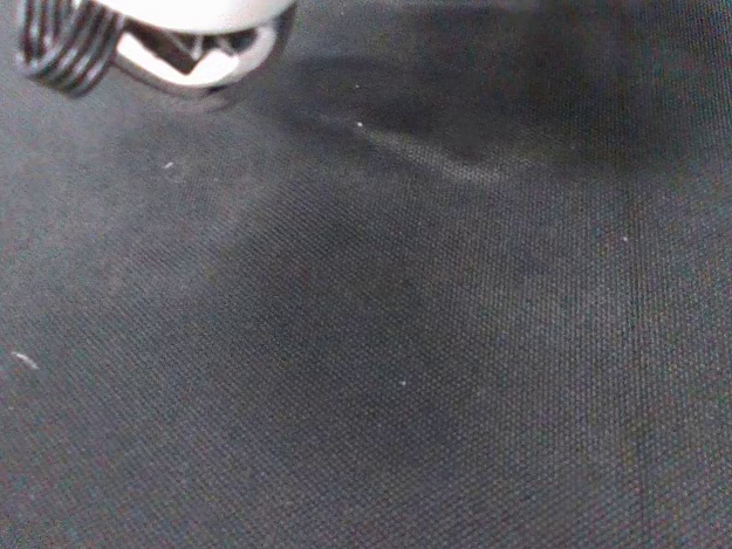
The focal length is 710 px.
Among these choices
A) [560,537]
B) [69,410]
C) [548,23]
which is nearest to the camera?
[560,537]

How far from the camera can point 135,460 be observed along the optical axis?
0.114 meters

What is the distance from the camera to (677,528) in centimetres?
9.5

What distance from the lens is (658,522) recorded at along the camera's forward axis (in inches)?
3.77

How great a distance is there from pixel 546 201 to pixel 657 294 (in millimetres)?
25

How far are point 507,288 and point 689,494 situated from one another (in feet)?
0.132

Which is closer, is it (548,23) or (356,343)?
(356,343)

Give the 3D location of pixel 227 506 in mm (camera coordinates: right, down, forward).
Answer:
(-21, 35, 107)

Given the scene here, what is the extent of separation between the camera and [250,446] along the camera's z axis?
112 mm

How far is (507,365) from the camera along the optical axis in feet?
0.365

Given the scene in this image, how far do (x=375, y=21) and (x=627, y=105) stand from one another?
59mm

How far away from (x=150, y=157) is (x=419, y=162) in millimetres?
56

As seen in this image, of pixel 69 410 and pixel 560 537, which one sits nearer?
pixel 560 537

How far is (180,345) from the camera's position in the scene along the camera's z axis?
124 millimetres

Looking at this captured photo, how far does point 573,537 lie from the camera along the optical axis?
0.316 feet

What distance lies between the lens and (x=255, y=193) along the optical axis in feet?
0.460

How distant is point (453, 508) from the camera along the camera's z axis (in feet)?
0.333

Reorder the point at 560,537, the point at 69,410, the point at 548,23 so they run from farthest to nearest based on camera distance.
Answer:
the point at 548,23
the point at 69,410
the point at 560,537

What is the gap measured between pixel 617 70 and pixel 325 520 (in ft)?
0.327

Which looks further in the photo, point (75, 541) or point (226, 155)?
point (226, 155)

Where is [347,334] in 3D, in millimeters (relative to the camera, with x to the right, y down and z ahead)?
(-3, 10, 120)

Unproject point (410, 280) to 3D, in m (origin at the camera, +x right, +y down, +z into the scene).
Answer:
(0.008, 0.001, 0.123)

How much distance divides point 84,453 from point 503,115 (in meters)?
0.096
